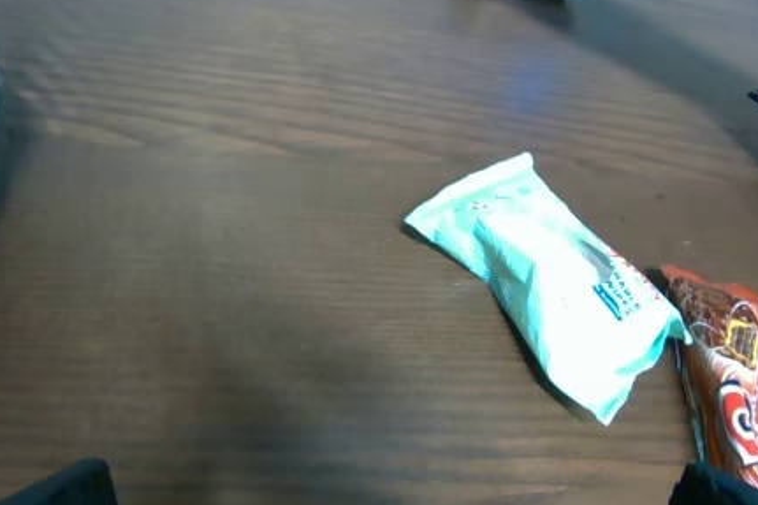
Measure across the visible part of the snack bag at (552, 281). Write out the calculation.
Physical size ≈ 11.7 cm
Edge pixels: (459, 182), (639, 372)
Apparent size = √((639 − 459)² + (372 − 182)²) = 262 px
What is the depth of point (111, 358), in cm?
21.1
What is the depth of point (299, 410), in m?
0.21
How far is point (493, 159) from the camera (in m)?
0.32
